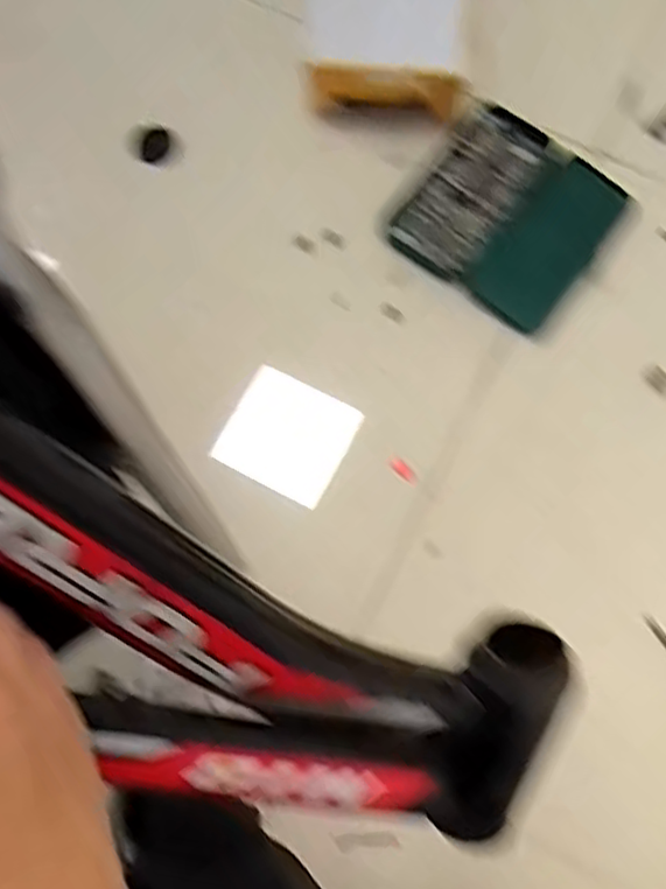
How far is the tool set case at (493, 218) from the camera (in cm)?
96.4
